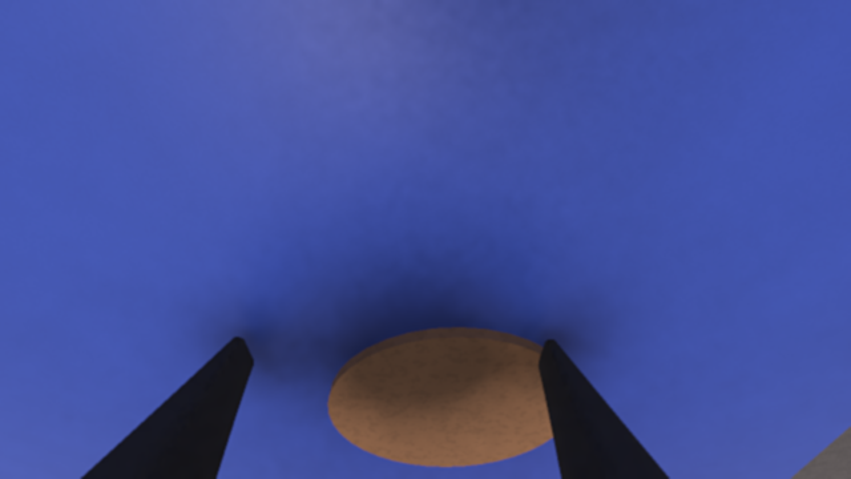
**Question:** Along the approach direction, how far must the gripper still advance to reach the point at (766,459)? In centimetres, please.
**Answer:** 0.5 centimetres

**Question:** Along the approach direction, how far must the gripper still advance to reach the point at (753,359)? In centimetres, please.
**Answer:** 0.5 centimetres

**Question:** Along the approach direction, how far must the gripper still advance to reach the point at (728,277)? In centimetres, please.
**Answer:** 0.5 centimetres

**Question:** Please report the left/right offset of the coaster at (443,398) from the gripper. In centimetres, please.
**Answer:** right by 1.7 centimetres

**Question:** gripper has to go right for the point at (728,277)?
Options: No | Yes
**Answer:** Yes

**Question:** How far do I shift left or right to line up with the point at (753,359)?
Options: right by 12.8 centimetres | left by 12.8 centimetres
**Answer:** right by 12.8 centimetres

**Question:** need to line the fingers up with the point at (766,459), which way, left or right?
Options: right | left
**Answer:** right

